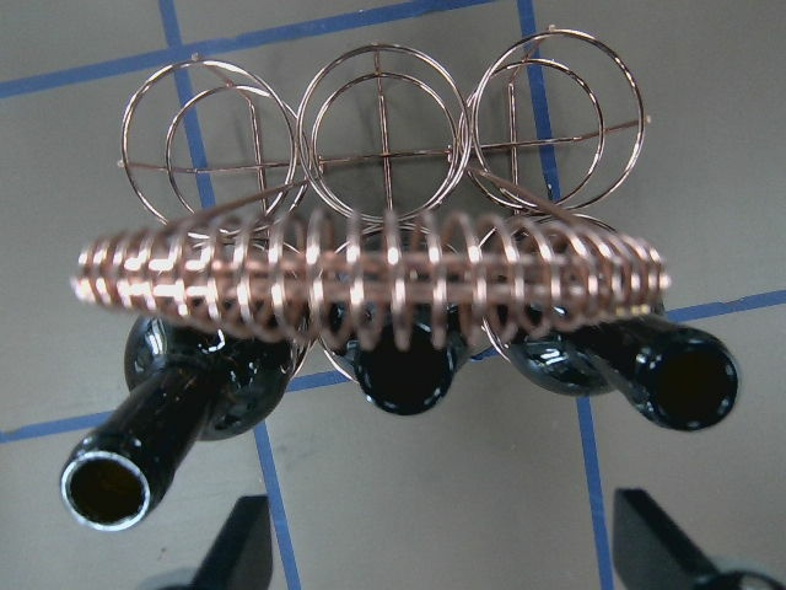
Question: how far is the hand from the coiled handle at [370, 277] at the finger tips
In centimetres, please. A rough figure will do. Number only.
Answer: 7

